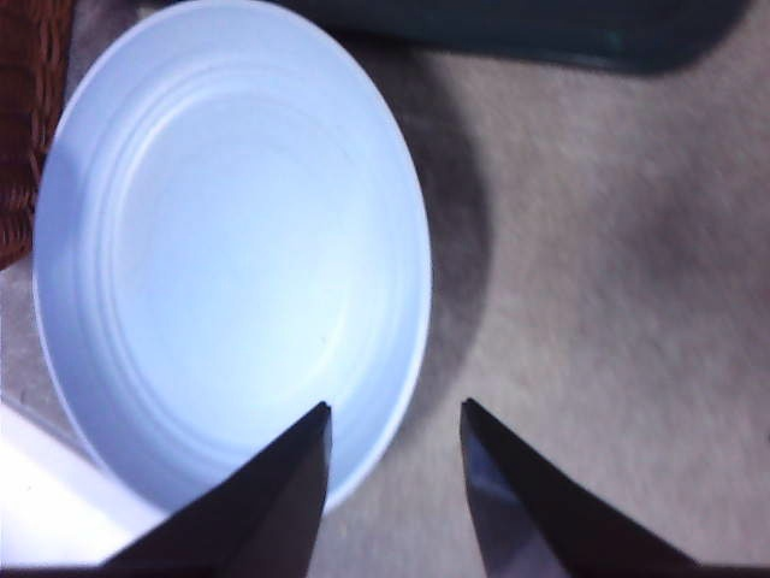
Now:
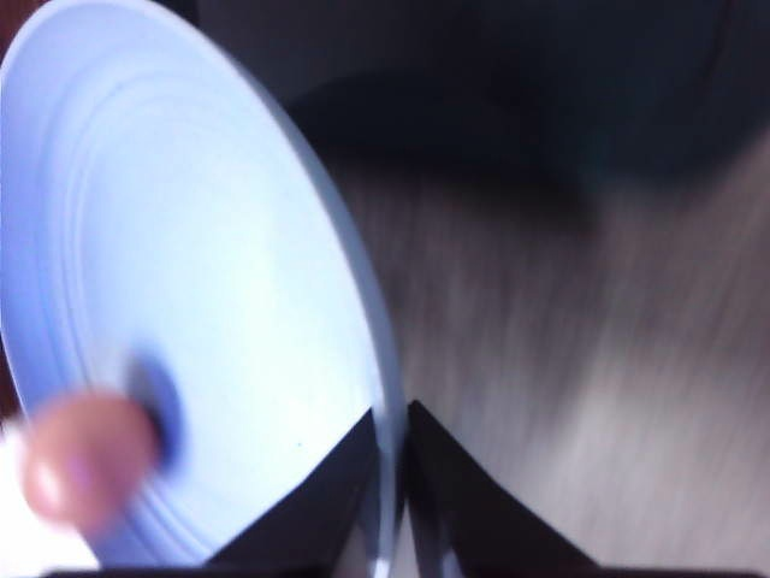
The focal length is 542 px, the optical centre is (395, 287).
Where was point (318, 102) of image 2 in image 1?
out of view
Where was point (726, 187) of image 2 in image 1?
[719, 52]
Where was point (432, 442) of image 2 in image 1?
on the gripper
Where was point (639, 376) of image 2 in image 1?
[637, 205]
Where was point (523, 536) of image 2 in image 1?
on the gripper
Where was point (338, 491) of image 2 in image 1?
on the gripper
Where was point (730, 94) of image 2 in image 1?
out of view
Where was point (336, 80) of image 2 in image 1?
out of view
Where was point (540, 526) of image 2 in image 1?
on the gripper
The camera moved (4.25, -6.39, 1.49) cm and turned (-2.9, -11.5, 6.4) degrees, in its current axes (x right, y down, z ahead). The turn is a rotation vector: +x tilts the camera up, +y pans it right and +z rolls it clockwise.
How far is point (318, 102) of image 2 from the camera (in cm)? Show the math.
In image 1: out of view, so can't triangulate
Depth by eye ≈ 17.4 cm
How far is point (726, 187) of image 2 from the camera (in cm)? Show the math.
In image 1: (719, 52)
Lens distortion: small
Without the rotation = (719, 52) rotated by (2.9, 11.5, -6.4) degrees = (864, -70)
Shift in y = -70 - 187 = -257 px
Pixels from centre = -70 - 287 = -357 px
Depth = (focal length × move down - pixels from centre × move ahead) / shift = (542 × (-6.39) - (-357) × 1.49) / (-257) = (-3463.38 - (-531.93)) / (-257) = -2931.45 / (-257) = 11.4 cm
